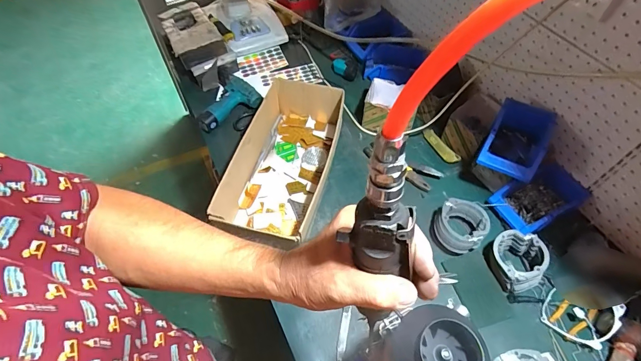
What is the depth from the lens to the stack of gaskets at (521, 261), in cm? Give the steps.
Edge pixels: (502, 231), (536, 286)
Physical span across the view ~ 13.6 cm
Apparent span = sqrt((536 - 502)**2 + (286 - 231)**2) = 65 px
Focal length ~ 350 px
Distance from the camera = focal length * physical span / apparent span = 350 * 13.6 / 65 = 73.2 cm
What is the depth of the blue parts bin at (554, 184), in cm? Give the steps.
Edge pixels: (502, 220), (573, 178)
Physical span across the view ~ 19.2 cm
Apparent span = sqrt((573 - 502)**2 + (220 - 178)**2) = 82 px
Distance from the camera = focal length * physical span / apparent span = 350 * 19.2 / 82 = 82.0 cm
